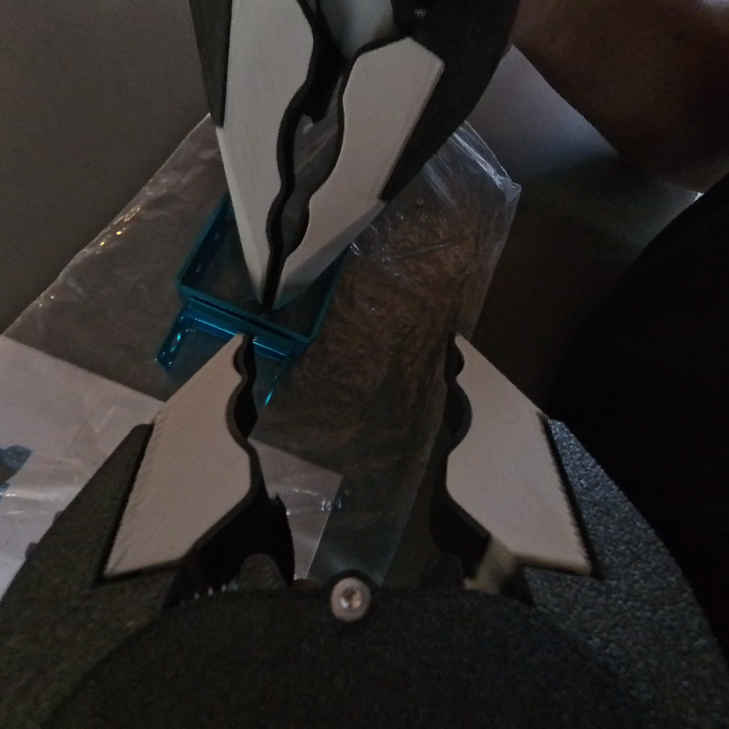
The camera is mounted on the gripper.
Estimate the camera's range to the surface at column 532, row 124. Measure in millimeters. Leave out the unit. 271
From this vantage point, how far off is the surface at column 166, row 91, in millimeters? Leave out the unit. 175
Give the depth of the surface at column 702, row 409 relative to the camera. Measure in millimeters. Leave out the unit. 154
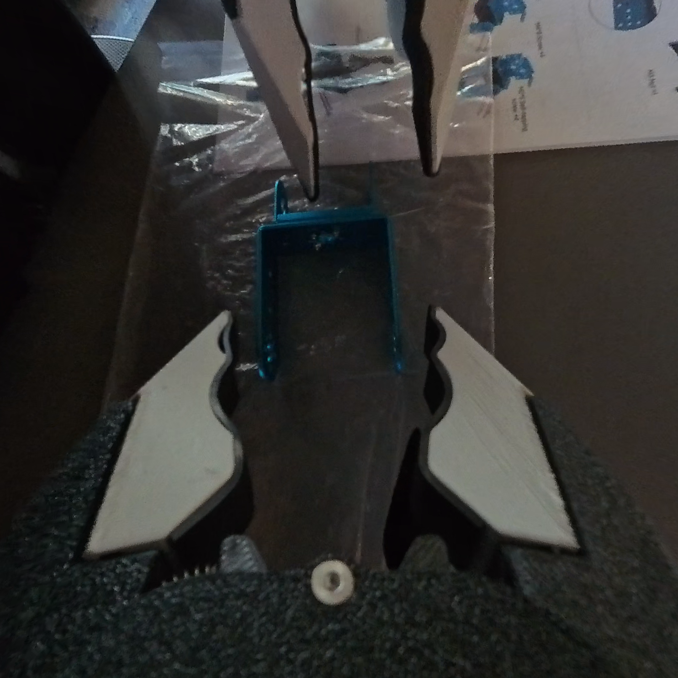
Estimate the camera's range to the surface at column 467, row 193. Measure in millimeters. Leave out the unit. 178
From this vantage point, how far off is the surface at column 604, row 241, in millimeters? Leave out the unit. 165
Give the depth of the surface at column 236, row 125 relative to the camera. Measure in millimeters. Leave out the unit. 201
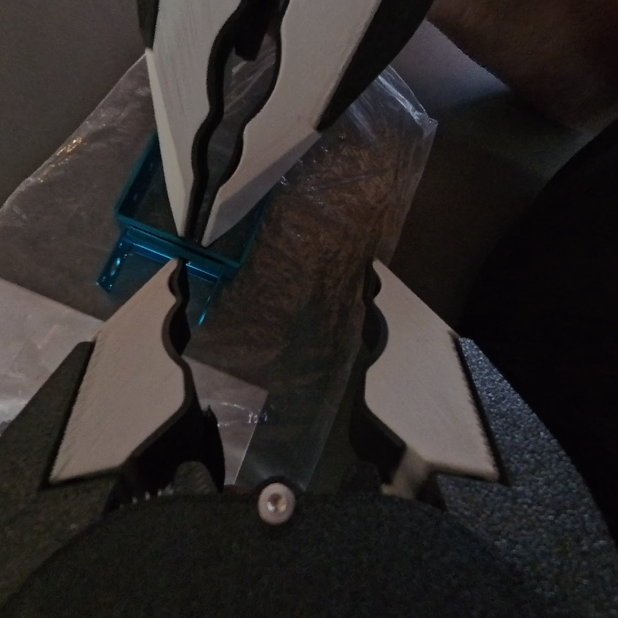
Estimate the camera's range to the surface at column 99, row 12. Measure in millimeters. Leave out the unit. 157
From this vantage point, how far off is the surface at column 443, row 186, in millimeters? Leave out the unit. 234
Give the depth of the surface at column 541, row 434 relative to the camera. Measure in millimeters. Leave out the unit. 72
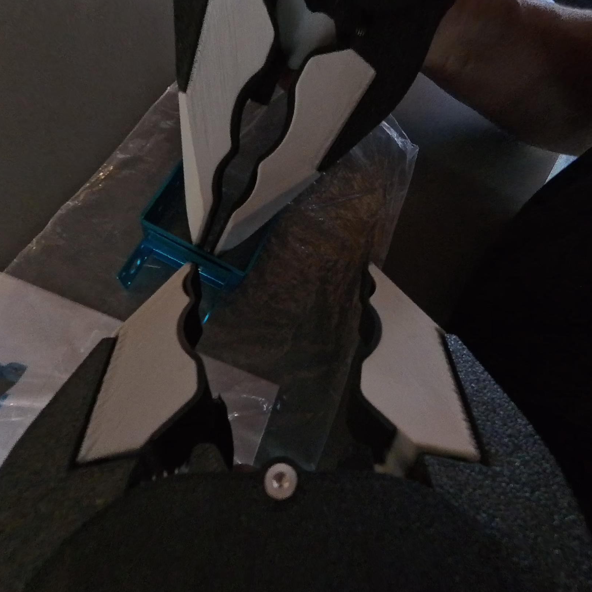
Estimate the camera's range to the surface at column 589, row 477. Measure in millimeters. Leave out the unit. 136
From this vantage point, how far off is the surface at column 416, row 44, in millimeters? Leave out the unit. 108
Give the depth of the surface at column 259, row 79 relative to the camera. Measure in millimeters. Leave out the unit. 113
